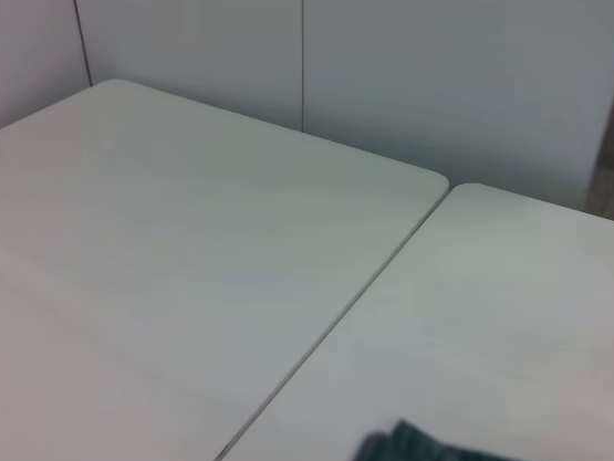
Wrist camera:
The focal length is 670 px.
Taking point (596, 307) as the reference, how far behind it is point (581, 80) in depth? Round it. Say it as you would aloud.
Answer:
Twelve centimetres.
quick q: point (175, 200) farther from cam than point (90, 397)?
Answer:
Yes.
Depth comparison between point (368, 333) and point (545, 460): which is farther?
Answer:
Point (368, 333).
